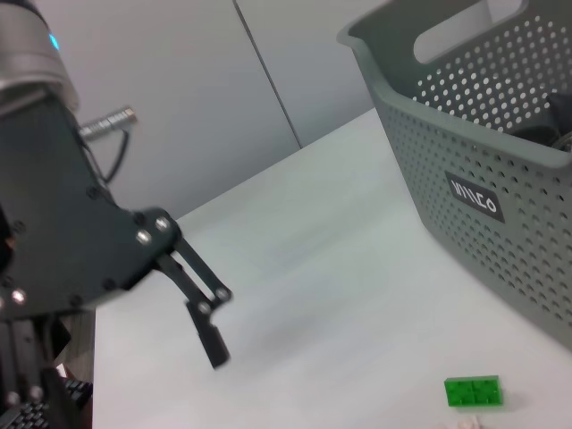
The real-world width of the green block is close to 0.017 metres.
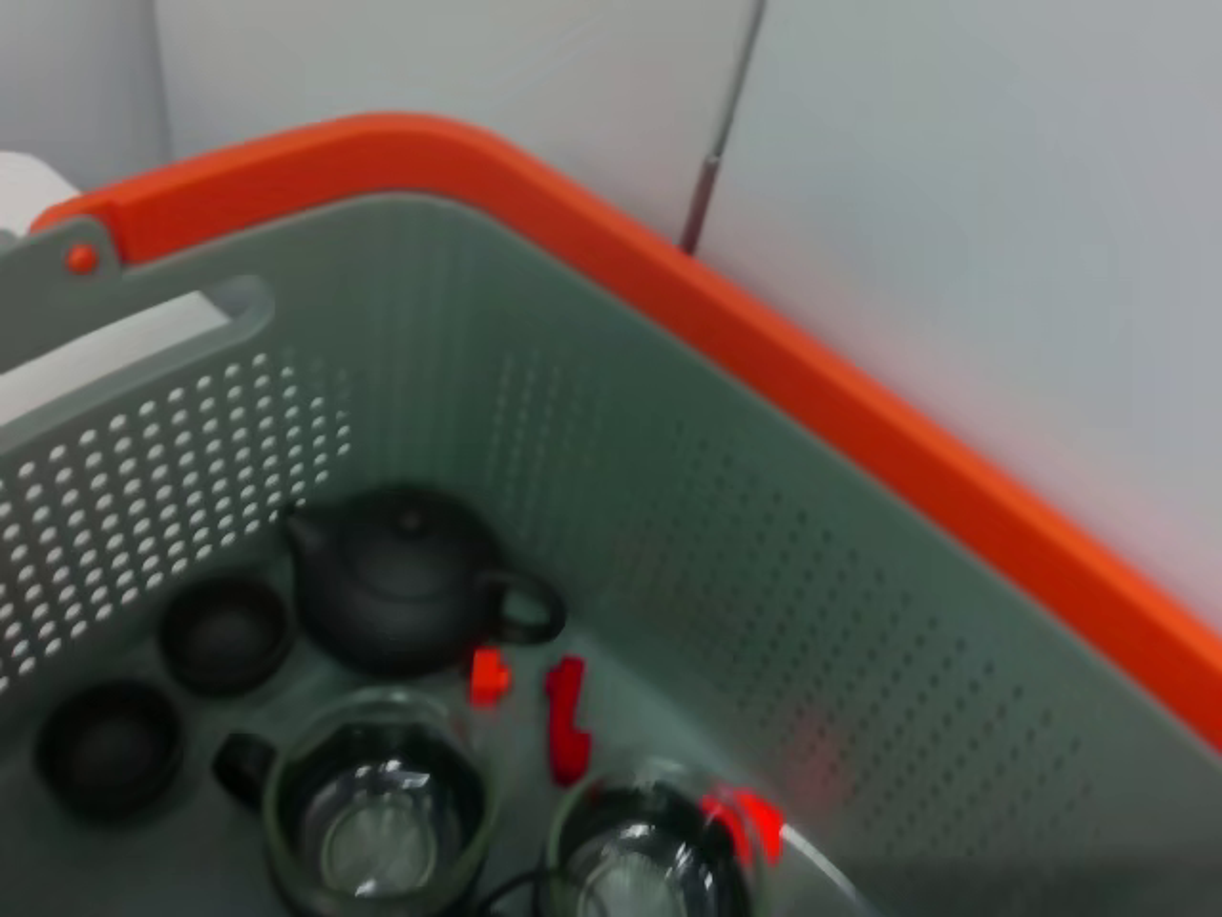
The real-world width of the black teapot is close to 0.081 metres.
